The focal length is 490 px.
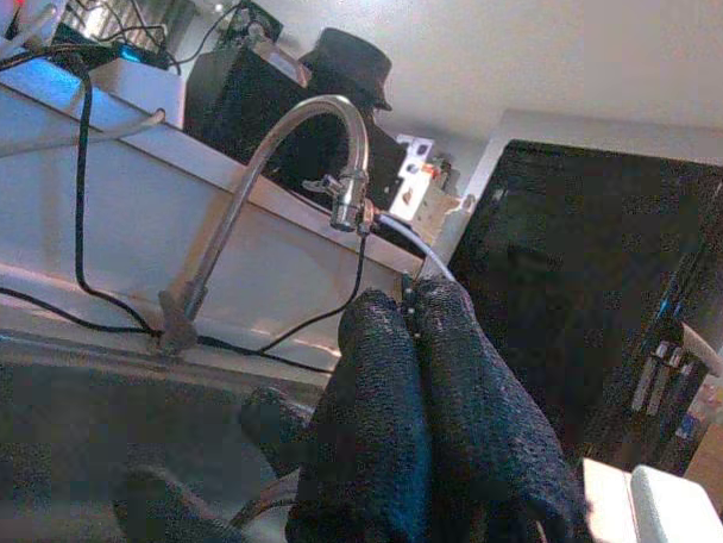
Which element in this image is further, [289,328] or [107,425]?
[289,328]

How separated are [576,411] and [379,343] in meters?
0.54

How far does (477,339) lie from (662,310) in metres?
0.54

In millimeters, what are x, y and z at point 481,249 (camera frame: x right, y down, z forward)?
(170, -30, 679)

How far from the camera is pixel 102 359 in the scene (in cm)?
47.3

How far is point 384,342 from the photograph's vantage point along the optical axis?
73mm

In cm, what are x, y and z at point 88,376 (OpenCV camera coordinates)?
(-26.2, 10.1, 45.4)

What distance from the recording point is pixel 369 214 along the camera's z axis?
0.42 meters

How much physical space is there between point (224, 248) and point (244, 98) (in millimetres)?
201

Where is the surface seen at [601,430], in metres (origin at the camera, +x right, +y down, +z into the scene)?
(0.263, 0.175, 0.521)

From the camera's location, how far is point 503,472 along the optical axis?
56mm

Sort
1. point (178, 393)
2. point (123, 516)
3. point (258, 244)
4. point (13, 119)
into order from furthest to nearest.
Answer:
1. point (258, 244)
2. point (178, 393)
3. point (13, 119)
4. point (123, 516)

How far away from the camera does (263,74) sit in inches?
24.79

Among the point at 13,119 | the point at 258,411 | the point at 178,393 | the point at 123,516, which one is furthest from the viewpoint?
the point at 178,393

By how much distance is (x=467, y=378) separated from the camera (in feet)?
0.21

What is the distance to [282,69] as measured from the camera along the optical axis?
2.116 ft

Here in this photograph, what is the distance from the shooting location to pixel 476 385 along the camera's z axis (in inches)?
2.53

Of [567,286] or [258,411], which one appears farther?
[567,286]

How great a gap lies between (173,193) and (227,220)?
69 millimetres

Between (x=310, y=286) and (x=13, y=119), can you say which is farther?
(x=310, y=286)

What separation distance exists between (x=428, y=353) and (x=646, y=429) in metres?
0.66

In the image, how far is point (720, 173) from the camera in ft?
1.67

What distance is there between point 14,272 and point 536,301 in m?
0.58
